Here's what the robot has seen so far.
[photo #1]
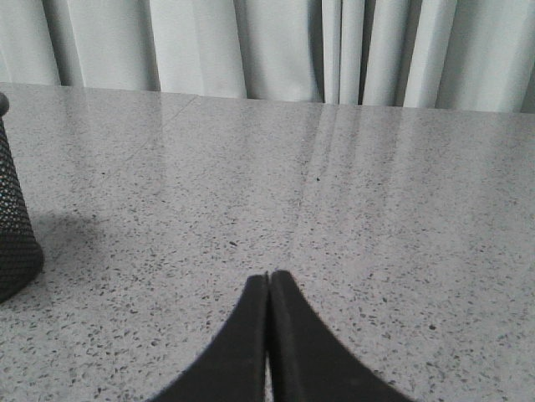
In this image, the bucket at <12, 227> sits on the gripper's left.
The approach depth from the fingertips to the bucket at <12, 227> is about 10.2 cm.
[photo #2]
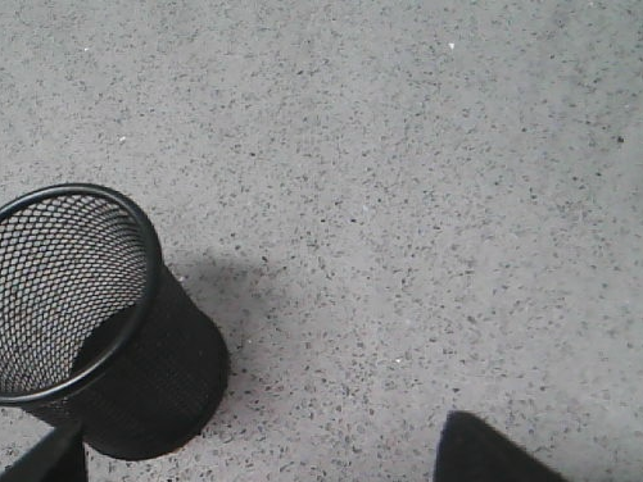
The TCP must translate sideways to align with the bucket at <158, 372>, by 3.9 cm left.
